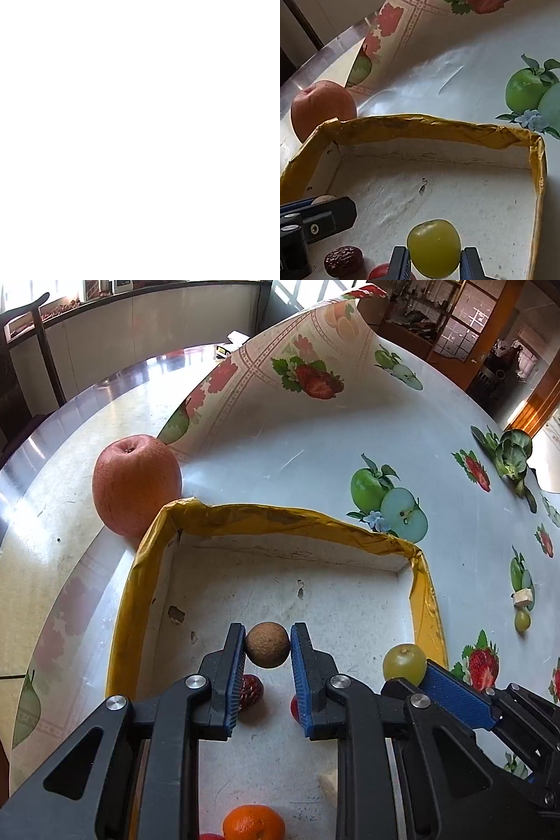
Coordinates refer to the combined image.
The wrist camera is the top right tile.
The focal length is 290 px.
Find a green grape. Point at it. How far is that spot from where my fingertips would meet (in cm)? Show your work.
Where the fingertips would meet: pixel (435, 260), depth ≈ 12.9 cm
Green grape: pixel (433, 247), depth ≈ 11.6 cm
Forward = object depth − fingertip depth = 11.6 − 12.9 = -1.3 cm
Right of the fingertips ≈ -0.1 cm
Down from the fingertips ≈ -0.9 cm
Straight-line distance = √(forward² + right² + down²) = √((-1.3)² + (-0.1)² + (-0.9)²) = 1.6 cm
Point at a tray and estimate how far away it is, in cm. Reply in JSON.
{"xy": [425, 125], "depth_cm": 21.1}
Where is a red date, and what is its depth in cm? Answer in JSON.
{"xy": [343, 260], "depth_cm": 19.3}
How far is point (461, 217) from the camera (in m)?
0.201
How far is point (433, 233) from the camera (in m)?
0.118
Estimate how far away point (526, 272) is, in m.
0.165
